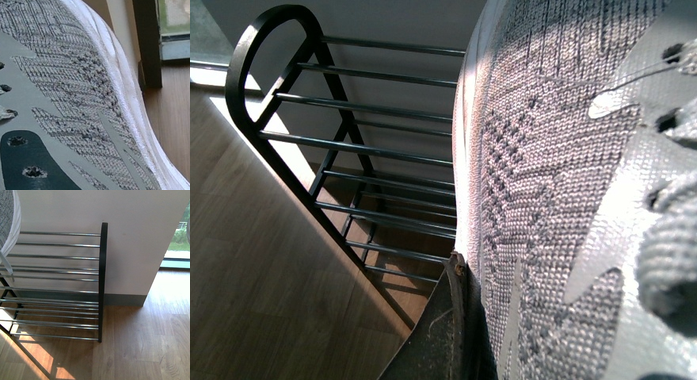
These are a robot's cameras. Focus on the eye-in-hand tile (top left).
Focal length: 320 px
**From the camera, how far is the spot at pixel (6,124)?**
roughly 0.083m

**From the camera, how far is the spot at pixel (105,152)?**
roughly 0.087m

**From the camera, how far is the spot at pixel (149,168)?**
roughly 0.098m

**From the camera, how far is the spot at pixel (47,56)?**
roughly 0.119m

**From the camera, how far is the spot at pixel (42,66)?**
roughly 0.113m

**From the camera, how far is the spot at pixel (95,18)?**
roughly 0.160m

